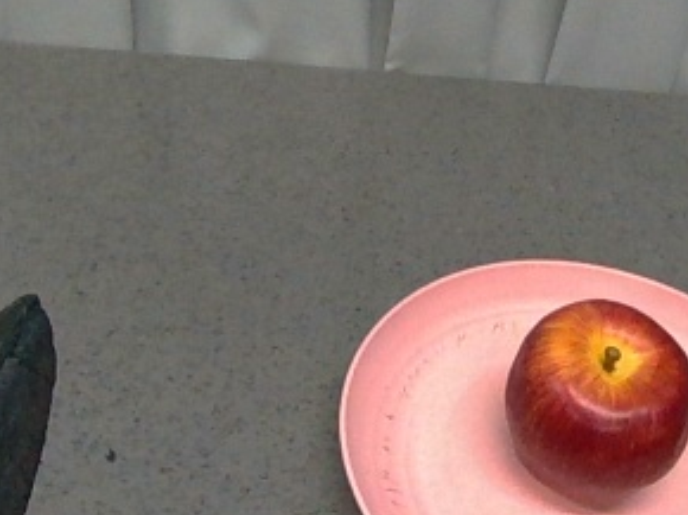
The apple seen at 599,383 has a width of 75 mm.
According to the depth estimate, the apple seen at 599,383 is 382 mm from the camera.
